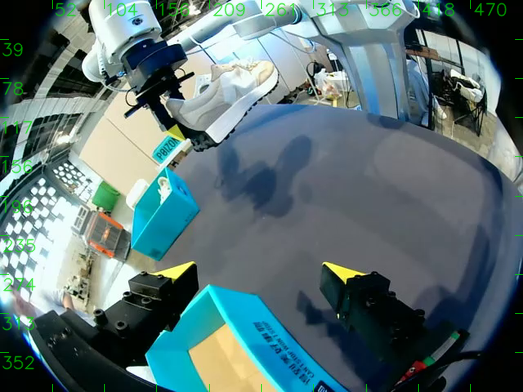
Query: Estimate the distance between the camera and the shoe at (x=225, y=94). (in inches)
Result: 9.8 in
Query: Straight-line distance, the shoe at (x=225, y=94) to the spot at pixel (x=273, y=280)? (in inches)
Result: 14.7 in
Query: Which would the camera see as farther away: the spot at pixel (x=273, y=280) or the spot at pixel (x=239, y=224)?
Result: the spot at pixel (x=239, y=224)
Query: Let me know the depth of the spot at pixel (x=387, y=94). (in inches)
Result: 21.3 in
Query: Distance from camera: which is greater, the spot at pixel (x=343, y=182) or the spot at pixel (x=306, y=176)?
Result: the spot at pixel (x=306, y=176)
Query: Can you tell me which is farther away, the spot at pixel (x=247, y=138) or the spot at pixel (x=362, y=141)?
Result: the spot at pixel (x=247, y=138)
